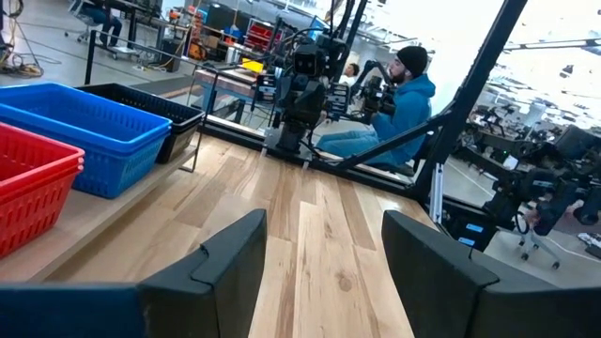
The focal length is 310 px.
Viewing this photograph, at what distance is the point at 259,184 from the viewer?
57.7 cm

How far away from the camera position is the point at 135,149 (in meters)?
0.310

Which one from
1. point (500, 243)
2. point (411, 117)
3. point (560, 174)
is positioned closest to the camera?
point (560, 174)

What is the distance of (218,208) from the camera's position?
0.453 meters

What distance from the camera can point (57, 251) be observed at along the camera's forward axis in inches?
9.38

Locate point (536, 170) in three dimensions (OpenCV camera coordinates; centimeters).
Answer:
(57.4, -0.5, 73.9)

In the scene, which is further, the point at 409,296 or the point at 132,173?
the point at 132,173

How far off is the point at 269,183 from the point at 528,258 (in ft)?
11.308

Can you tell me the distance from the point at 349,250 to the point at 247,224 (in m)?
0.400

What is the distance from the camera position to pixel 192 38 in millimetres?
3442

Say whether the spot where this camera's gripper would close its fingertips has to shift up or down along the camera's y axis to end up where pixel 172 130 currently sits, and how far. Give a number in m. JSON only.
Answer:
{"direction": "up", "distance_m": 0.076}

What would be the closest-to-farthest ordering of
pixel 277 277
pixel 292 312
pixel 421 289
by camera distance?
pixel 421 289 < pixel 292 312 < pixel 277 277

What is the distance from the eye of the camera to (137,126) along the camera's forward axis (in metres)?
0.388

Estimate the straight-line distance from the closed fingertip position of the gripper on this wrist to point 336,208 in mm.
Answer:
486

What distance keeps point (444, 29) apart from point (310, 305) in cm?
383.0

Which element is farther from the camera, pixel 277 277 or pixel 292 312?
pixel 277 277

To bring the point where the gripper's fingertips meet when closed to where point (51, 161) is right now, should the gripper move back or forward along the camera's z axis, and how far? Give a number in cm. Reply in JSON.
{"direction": "forward", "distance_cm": 13.6}

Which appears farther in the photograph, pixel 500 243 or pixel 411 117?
pixel 500 243

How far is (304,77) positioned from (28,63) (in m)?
3.892

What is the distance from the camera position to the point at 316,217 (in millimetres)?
530

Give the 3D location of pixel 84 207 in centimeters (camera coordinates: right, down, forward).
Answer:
(-21.0, 3.4, 29.1)

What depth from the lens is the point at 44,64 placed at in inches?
127.73

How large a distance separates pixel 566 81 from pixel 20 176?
4199 millimetres

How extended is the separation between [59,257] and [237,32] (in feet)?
11.724

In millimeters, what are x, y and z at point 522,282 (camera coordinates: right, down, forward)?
(43, 22, 60)

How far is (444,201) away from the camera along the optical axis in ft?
2.635

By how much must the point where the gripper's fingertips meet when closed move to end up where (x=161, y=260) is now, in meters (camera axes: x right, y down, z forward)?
(-0.161, 0.075, 0.214)
